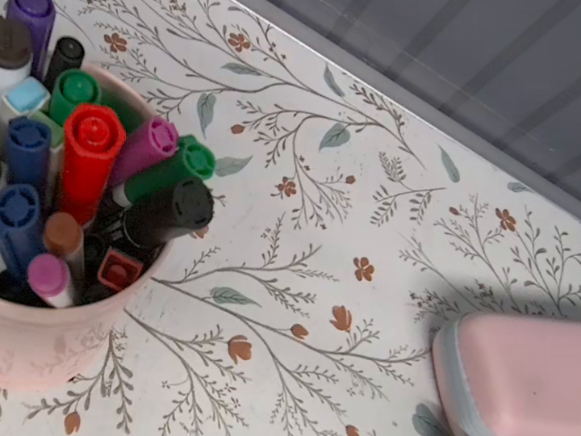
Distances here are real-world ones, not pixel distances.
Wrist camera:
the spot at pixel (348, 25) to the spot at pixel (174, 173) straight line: 13.4 inches
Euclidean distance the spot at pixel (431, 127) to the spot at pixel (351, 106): 2.7 inches
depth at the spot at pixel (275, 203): 14.1 inches
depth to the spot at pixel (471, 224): 17.2 inches
